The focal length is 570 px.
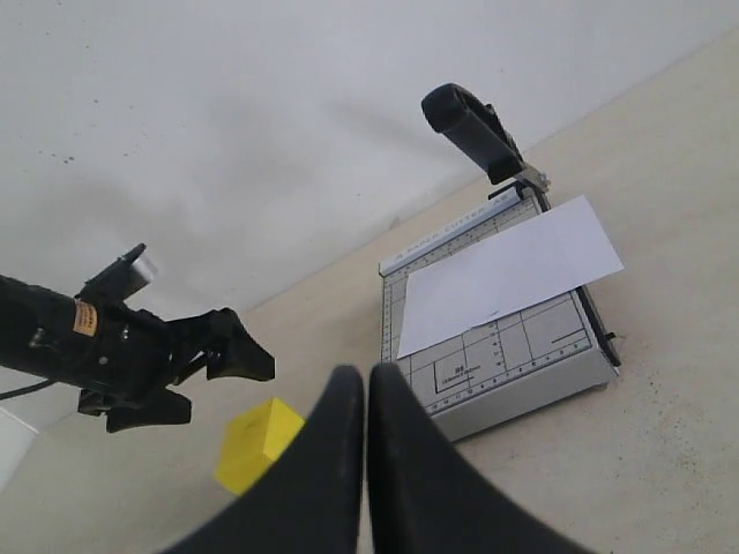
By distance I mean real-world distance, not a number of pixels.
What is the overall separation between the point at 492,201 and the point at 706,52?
27.5 cm

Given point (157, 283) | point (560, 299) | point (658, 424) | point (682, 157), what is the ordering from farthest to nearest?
point (157, 283), point (682, 157), point (560, 299), point (658, 424)

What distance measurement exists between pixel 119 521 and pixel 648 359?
60.5 centimetres

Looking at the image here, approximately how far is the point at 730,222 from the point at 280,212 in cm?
50.2

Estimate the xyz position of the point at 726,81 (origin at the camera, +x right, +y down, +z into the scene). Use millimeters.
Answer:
(335, -160, 535)

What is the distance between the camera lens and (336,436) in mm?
87

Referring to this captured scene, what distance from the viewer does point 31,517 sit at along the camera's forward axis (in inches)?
32.72

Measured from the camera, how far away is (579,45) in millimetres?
606

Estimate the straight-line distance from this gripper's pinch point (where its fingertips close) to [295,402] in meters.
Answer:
0.52

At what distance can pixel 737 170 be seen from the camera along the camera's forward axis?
1.482 ft

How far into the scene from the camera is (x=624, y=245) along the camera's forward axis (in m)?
0.47

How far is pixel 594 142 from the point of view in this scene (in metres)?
0.60

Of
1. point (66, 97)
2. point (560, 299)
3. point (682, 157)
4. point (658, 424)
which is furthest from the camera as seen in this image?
point (66, 97)

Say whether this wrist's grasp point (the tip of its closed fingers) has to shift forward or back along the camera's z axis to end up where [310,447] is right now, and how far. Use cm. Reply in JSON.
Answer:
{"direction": "back", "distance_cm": 3.6}

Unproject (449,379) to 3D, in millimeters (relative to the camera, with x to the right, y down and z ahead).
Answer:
(63, 96, 432)

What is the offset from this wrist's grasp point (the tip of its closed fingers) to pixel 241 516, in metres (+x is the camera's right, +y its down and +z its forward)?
(-0.014, -0.001, -0.054)

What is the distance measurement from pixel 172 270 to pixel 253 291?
4.57 inches

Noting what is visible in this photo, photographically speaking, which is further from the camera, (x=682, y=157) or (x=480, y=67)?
(x=480, y=67)

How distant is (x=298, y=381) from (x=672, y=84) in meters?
0.50

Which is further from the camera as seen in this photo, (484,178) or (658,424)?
(484,178)

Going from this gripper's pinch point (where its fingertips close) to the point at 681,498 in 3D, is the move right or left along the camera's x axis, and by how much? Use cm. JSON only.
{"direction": "right", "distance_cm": 17.2}

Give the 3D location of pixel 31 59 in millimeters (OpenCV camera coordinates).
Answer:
(-376, -217, 643)

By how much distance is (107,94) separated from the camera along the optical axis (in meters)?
0.66

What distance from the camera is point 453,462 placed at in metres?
0.08

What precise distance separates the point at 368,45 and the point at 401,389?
0.57 meters

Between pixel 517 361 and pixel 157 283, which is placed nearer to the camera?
pixel 517 361

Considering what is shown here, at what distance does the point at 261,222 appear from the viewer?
29.76 inches
